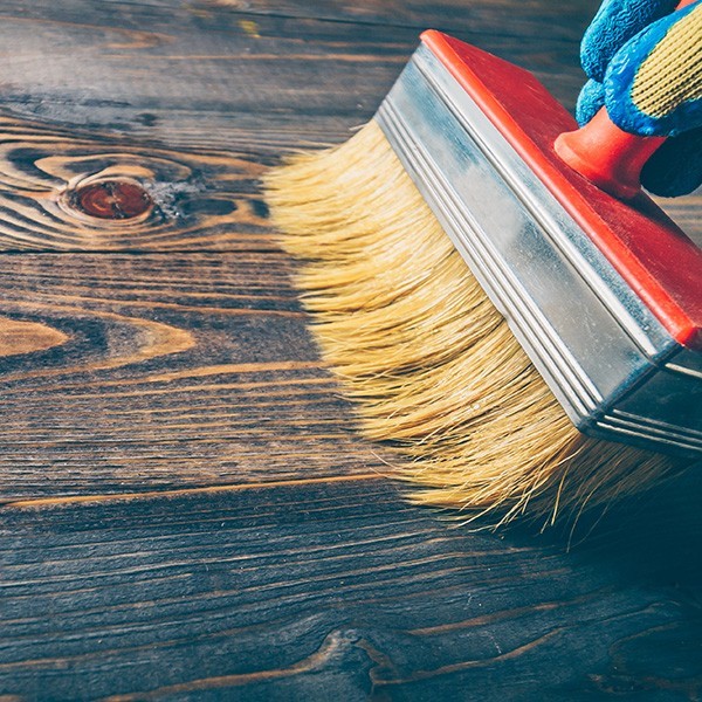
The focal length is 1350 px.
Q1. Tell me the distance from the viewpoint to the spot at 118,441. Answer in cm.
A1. 40.6 centimetres.

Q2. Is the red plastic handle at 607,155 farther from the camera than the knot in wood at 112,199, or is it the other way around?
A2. The knot in wood.

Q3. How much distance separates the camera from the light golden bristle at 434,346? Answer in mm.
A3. 447 millimetres.

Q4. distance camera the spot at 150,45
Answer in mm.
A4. 583 millimetres.

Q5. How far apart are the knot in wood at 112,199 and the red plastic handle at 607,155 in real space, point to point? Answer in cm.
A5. 18.3 centimetres.

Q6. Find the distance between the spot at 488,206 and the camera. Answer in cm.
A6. 44.2 centimetres.

